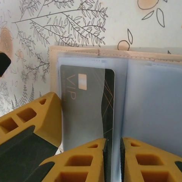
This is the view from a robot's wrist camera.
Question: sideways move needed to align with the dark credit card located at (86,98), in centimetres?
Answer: left by 2.0 centimetres

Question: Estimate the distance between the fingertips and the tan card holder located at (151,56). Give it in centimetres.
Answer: 5.8 centimetres

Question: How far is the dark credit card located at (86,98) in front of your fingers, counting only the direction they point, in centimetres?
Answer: 2.4 centimetres

